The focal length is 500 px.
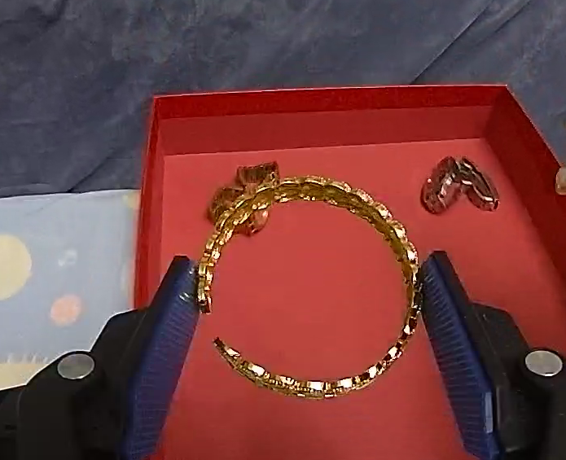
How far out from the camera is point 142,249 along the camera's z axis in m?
0.234

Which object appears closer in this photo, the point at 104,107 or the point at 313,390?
the point at 313,390

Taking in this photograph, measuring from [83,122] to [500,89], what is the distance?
62.5 centimetres

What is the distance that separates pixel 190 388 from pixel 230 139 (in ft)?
0.533

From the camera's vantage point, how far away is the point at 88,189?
796 millimetres

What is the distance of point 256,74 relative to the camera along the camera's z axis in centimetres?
70.7

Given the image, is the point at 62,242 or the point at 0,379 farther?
the point at 62,242

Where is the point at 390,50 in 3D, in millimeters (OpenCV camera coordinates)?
(159, -263, 701)

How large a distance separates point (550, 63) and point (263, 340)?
29.23 inches

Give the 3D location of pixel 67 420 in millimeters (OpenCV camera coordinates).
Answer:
(-31, 29, 65)

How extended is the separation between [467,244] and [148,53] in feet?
1.804

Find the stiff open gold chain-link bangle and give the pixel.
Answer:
[314, 288]

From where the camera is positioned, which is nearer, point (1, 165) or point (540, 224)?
point (540, 224)

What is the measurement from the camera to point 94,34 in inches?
25.39

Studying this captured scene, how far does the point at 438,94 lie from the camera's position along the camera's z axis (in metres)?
0.317

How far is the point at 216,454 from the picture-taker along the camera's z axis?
0.215 metres

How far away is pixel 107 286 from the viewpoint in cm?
26.6

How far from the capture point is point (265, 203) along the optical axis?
13.9 cm
